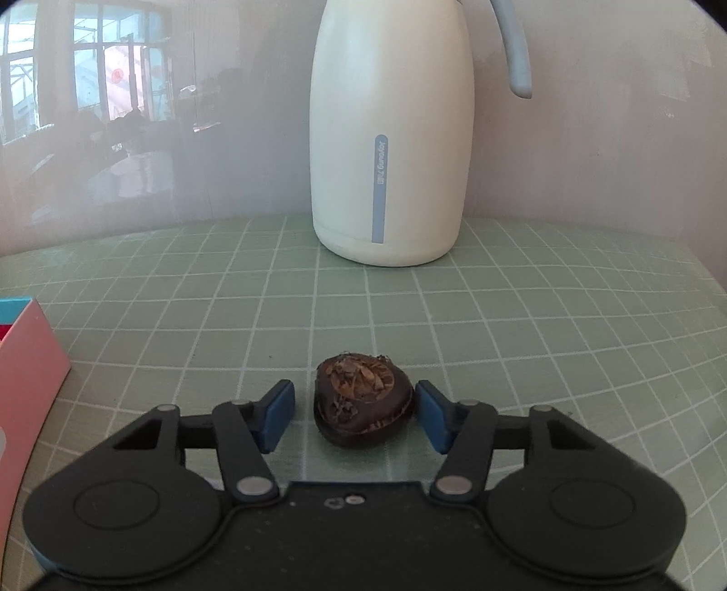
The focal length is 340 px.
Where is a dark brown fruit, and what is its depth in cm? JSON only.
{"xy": [364, 397], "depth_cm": 13.4}
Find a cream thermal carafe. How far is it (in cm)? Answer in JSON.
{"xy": [392, 89], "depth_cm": 18.2}
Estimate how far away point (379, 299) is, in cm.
23.0
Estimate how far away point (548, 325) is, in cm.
20.8
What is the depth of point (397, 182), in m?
0.214
